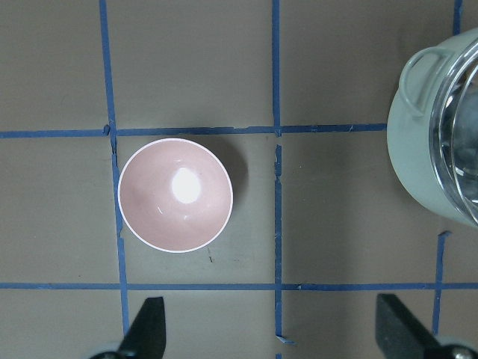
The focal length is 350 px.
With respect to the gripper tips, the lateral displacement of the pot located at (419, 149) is 184 mm right.
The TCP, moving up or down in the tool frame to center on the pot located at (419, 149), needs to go 68 mm up.
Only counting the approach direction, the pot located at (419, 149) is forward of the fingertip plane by 227 mm.
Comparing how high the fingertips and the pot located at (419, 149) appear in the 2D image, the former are lower.
